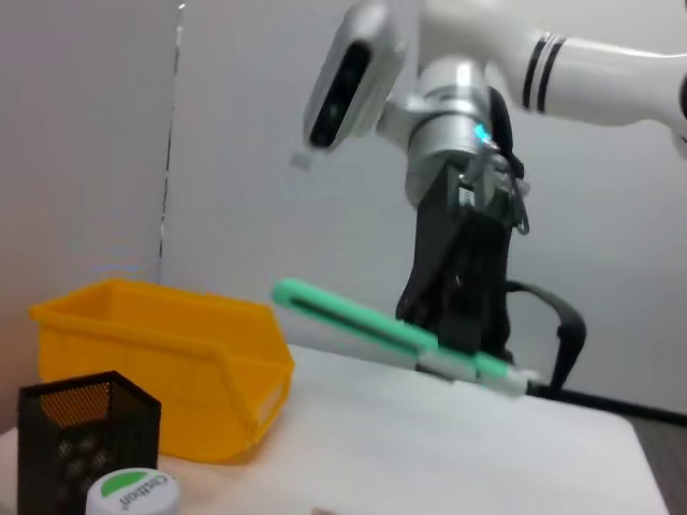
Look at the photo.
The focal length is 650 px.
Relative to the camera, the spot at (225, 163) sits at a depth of 93.5 centimeters.
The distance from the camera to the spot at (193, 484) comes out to 55.8 centimeters.
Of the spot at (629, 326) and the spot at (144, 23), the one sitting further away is the spot at (629, 326).
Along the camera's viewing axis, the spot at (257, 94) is 90.9 centimeters out.
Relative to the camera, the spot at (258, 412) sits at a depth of 57.8 centimeters.
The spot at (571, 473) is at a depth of 65.8 centimeters.
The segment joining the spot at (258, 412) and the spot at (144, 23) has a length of 51.2 centimeters.
